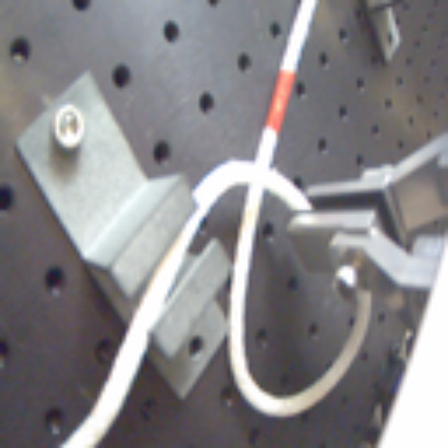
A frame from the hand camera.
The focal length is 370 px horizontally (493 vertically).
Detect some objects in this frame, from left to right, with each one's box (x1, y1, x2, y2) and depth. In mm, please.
metal bracket: [18, 74, 231, 399]; 113 mm
silver screw: [52, 105, 84, 150]; 103 mm

